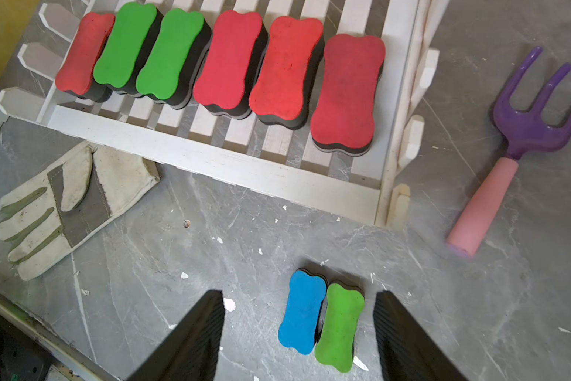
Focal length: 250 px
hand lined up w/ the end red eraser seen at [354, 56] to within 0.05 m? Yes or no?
No
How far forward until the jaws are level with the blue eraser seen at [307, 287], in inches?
Roughly 4.6 in ahead of the tips.
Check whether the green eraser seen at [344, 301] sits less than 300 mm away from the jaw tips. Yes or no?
Yes
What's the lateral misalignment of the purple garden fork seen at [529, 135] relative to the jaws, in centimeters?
24.0 cm to the right, more or less.
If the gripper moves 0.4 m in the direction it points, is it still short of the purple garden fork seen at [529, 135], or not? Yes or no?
No
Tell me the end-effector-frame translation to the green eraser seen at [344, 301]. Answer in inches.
In the end effector's own frame, reaching the green eraser seen at [344, 301] takes a move of 1.9 in to the right, 5.5 in down and 4.1 in forward.
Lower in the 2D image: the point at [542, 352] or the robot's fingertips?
The point at [542, 352] is lower in the 2D image.
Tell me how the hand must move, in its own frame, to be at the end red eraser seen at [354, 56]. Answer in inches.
The gripper should go 1.5 in to the right, 2.9 in up and 4.3 in forward.
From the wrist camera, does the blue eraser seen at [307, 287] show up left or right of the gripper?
I'm going with right.
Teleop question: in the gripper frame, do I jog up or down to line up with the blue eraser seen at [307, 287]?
In the end effector's frame, pointing straight at the blue eraser seen at [307, 287] requires the gripper to move down.
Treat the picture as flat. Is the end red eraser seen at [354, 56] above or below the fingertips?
In the picture, the end red eraser seen at [354, 56] is above the fingertips.
